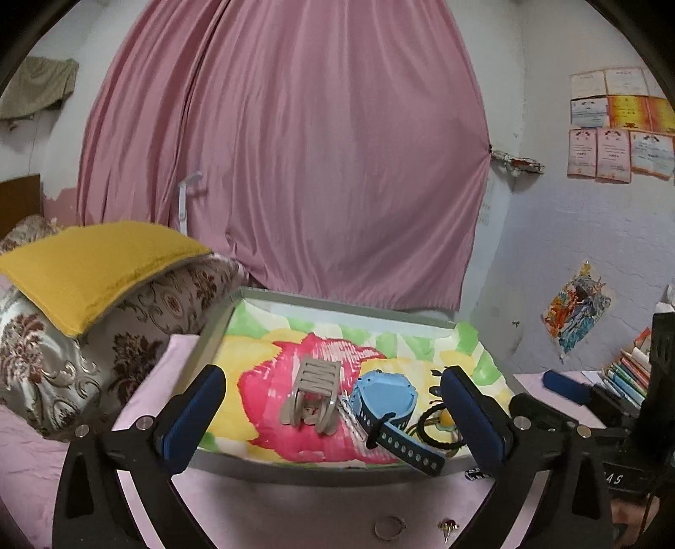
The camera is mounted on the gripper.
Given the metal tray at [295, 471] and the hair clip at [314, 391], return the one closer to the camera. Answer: The metal tray.
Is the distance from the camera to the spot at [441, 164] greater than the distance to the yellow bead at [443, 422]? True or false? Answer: True.
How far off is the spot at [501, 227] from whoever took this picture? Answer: 128.5 centimetres.
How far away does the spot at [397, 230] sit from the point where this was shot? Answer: 123.6 centimetres.
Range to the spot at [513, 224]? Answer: 120.6 centimetres.
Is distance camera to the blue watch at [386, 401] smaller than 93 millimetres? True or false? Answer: False.
